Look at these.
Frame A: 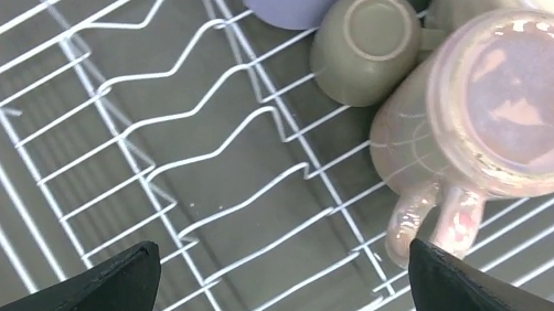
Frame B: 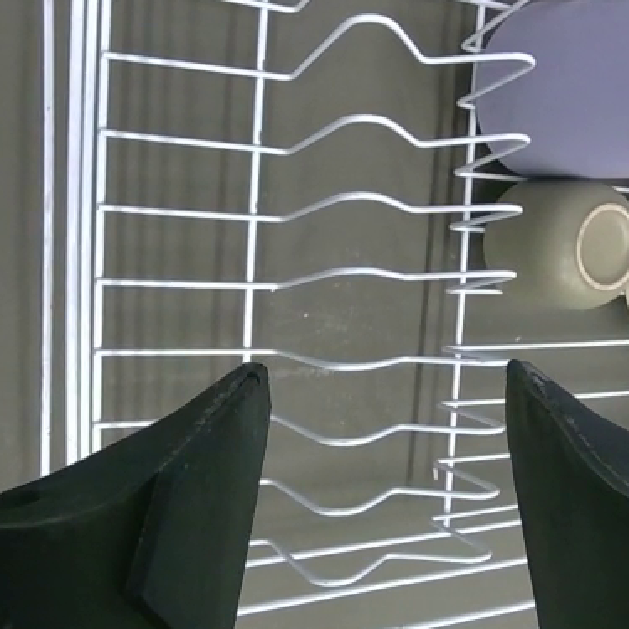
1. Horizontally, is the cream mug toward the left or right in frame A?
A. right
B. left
A.
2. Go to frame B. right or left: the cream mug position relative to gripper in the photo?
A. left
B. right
B.
